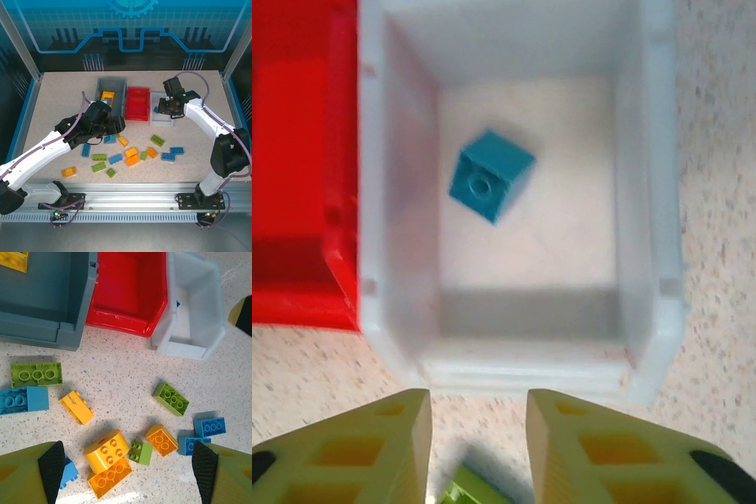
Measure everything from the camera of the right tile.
Input: From the TCP, which is closer: the white bin at 533,362 or the green brick at 476,488? Tell me briefly.
Output: The white bin — that one's closer.
